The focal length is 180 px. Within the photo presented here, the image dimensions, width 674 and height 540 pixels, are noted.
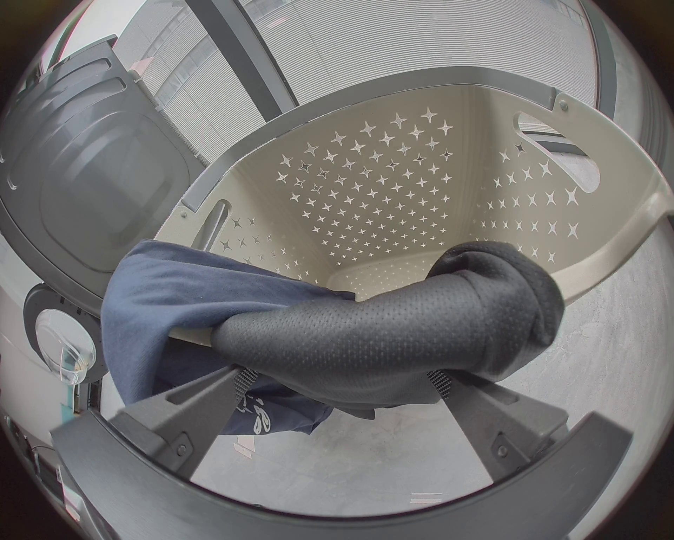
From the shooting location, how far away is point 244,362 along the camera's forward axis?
2.71 inches

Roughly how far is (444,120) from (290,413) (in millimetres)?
388

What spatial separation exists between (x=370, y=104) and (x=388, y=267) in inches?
12.62

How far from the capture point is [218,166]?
19.6cm

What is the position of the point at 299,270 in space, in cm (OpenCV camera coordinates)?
(-7.4, 0.2, 34.9)

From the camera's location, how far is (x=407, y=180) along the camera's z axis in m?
0.25

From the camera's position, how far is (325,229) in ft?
1.12

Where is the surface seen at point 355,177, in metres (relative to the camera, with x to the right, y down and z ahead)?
(0.026, -0.136, 0.251)

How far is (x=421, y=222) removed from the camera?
1.042ft

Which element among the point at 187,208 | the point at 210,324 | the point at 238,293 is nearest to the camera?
the point at 210,324

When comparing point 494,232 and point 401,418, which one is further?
point 401,418

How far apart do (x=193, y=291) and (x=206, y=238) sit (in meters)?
0.11

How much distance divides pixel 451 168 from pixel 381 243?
0.655 ft

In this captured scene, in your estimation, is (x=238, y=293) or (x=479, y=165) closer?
(x=238, y=293)

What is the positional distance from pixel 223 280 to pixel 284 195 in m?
0.19

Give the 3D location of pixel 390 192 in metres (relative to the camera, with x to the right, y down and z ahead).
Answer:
(0.084, -0.123, 0.269)

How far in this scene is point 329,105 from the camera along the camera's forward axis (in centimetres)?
16.9

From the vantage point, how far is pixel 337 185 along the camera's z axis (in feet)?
0.86

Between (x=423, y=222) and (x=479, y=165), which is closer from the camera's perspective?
(x=479, y=165)

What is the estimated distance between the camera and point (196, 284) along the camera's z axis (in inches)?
4.09

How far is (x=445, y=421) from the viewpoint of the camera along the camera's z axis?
0.731 feet

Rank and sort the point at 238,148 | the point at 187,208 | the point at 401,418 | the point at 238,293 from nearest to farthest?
the point at 238,293 < the point at 187,208 < the point at 238,148 < the point at 401,418

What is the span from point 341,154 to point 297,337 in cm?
24.2
